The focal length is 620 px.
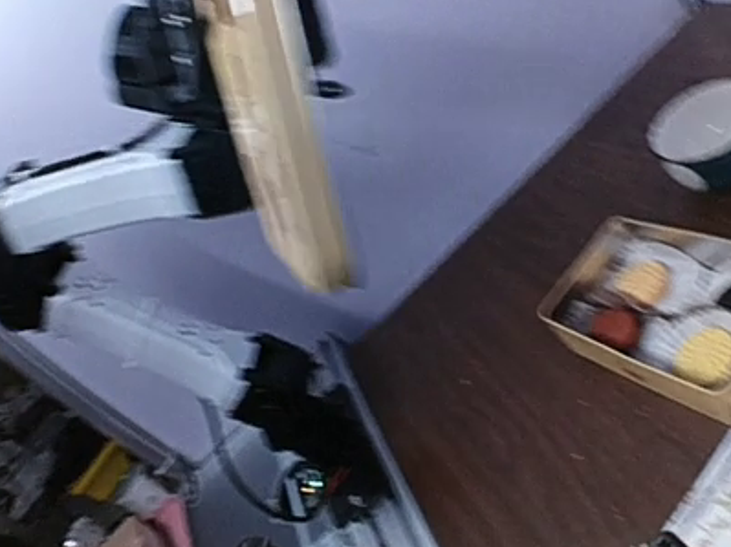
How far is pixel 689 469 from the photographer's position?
14.29 inches

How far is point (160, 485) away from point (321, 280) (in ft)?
2.520

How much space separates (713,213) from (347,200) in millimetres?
438

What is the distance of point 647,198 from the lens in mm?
568

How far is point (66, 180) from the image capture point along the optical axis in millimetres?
447

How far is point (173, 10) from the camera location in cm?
26.7

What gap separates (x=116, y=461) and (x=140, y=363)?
0.501m

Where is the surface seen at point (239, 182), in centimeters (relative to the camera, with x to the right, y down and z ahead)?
(-8.9, -6.3, 42.5)

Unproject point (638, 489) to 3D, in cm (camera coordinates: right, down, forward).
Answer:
(18.4, 15.3, 38.3)

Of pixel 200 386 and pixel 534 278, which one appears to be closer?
pixel 200 386

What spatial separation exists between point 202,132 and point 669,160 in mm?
382

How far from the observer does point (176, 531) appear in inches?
29.40

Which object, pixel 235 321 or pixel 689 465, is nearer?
pixel 689 465

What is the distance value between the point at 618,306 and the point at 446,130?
1.210 ft

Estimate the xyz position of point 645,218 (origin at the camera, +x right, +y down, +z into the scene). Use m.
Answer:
(0.268, -0.051, 0.553)

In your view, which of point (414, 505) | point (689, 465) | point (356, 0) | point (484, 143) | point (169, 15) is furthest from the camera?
point (484, 143)

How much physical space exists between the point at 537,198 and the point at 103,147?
1.684ft

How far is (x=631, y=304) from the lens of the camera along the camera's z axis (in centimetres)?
48.2

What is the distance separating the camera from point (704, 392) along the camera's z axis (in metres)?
0.343

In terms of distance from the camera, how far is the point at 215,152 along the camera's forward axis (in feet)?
1.358

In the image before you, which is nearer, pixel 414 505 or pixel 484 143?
pixel 414 505

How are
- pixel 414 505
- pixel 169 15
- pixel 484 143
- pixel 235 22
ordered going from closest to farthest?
pixel 235 22 → pixel 169 15 → pixel 414 505 → pixel 484 143

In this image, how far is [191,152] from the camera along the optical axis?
416 millimetres
